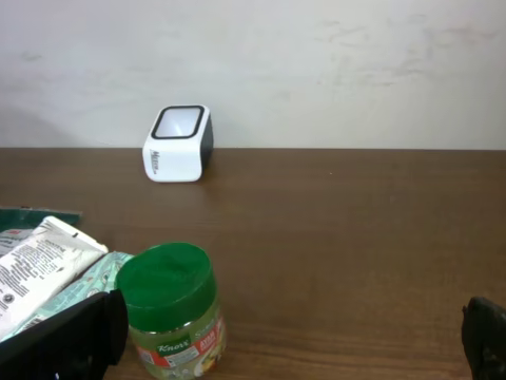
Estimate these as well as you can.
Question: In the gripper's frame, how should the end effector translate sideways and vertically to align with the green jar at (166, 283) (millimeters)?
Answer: Left by 81 mm / down by 81 mm

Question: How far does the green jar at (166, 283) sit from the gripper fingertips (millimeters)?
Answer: Roughly 158 mm

